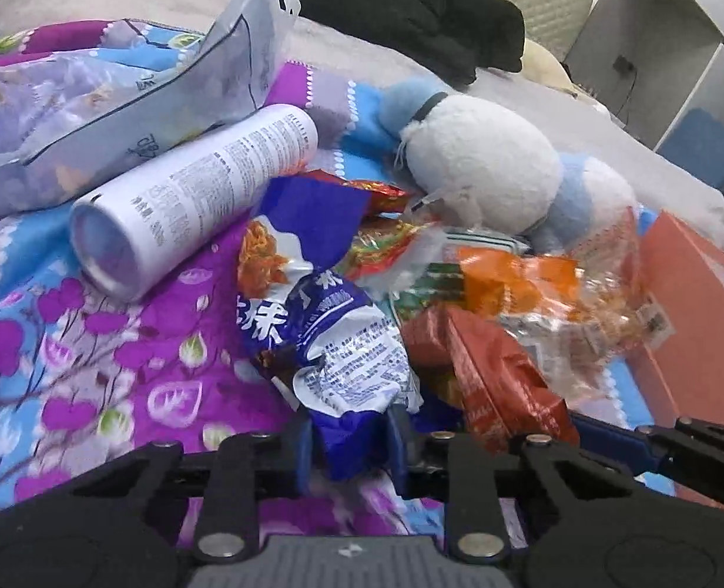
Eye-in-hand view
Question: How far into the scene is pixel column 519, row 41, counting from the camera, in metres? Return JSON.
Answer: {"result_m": 0.727}

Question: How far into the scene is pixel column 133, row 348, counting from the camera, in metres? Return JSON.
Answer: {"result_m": 0.180}

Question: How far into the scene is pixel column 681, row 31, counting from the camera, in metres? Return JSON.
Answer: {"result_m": 1.398}

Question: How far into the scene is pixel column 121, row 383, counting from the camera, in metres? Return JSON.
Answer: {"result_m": 0.162}

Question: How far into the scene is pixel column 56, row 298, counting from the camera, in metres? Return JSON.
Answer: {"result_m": 0.176}

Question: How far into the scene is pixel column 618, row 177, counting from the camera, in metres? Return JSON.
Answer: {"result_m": 0.356}

